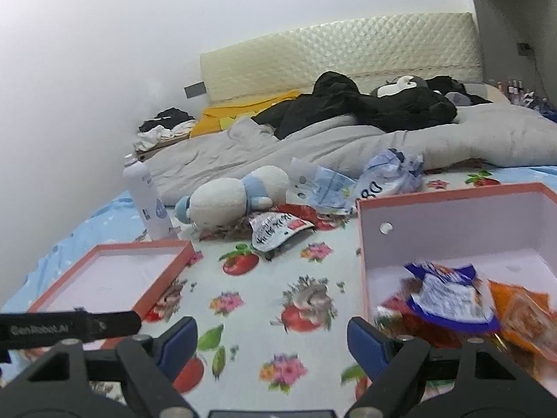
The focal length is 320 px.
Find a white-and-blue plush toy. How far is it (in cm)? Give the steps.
Position in the image: (217, 204)
Endpoints: (175, 215), (287, 185)
Size in the image = √((287 - 175)² + (215 - 185)²) = 116 px
True size ≈ 26.0 cm
Distance = focal length × true size / size in the image = 320 × 26.0 / 116 = 71.7 cm
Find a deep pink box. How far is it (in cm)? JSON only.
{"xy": [520, 234], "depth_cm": 39.9}
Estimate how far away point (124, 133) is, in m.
1.90
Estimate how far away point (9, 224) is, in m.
1.16
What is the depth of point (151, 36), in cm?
192.1
